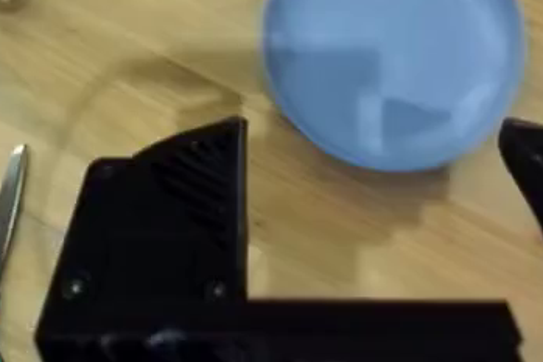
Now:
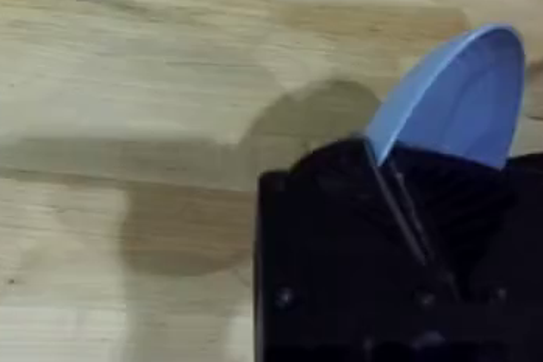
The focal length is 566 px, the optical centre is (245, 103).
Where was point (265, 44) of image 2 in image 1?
out of view
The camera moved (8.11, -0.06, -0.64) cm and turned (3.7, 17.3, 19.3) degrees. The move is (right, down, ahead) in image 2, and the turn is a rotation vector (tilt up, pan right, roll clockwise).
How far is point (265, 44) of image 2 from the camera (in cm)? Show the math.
Match in image 1: out of view, so can't triangulate
Estimated depth ~ 46.1 cm
